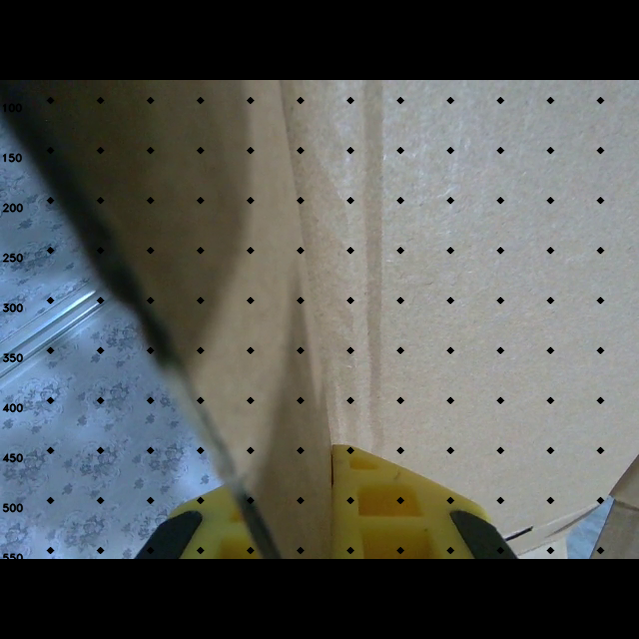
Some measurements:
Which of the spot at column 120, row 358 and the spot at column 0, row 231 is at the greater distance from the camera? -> the spot at column 120, row 358
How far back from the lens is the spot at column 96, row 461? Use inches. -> 20.6 inches
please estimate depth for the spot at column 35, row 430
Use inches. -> 20.2 inches
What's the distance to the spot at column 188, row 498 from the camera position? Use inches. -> 21.3 inches
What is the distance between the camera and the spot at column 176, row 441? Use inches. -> 21.8 inches
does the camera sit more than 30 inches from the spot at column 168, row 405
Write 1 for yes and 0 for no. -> 0
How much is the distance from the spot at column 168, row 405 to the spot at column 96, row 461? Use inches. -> 4.5 inches
